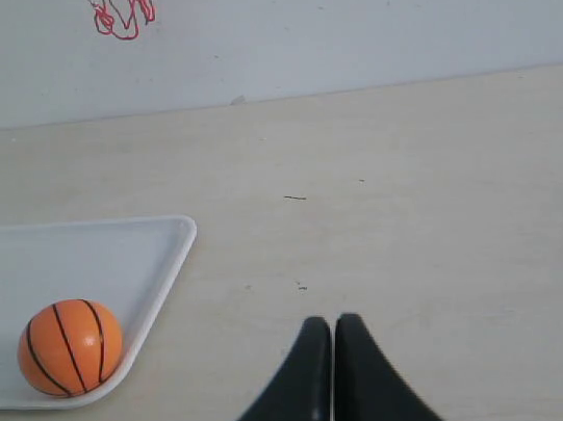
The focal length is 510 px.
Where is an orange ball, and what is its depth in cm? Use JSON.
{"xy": [69, 347], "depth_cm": 31.1}
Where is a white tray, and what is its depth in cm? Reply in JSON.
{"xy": [126, 248], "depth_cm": 45.4}
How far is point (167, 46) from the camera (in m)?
0.658
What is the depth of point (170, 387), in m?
0.329
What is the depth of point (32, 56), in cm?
68.5
